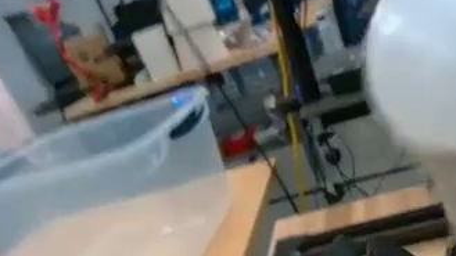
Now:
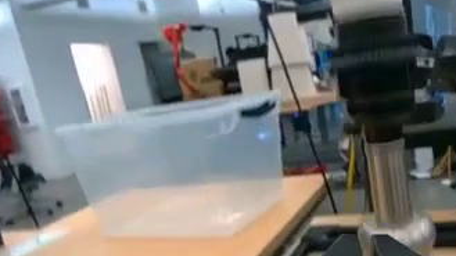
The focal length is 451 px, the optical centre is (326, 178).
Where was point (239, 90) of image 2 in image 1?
[141, 66]
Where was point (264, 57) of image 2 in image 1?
[160, 23]
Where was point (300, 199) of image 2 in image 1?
[253, 200]
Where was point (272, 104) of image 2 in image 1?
[200, 111]
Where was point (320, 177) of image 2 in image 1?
[264, 161]
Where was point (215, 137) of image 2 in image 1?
[148, 173]
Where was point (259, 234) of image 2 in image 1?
out of view
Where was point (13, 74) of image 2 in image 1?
out of view
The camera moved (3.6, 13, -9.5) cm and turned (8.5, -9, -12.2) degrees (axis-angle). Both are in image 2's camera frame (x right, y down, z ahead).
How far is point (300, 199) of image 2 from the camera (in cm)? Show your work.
In image 1: (253, 200)
Lens distortion: small
With the camera's turn undone = (253, 200) rotated by (-8.5, 9, 12.2) degrees = (313, 258)
Disparity in y = 258 − 199 = 59 px
Pixels from centre = 258 − 178 = 80 px
Depth = (focal length × move down − pixels from centre × move ahead) / disparity = (451 × 13 − 80 × (-9.5)) / 59 = (5863 − (-760)) / 59 = 6623 / 59 = 112.3 cm
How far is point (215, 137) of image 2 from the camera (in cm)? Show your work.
In image 1: (148, 173)
Lens distortion: small
With the camera's turn undone = (148, 173) rotated by (-8.5, 9, 12.2) degrees = (223, 210)
Disparity in y = 210 − 137 = 73 px
Pixels from centre = 210 − 178 = 32 px
Depth = (focal length × move down − pixels from centre × move ahead) / disparity = (451 × 13 − 32 × (-9.5)) / 73 = (5863 − (-304)) / 73 = 6167 / 73 = 84.5 cm
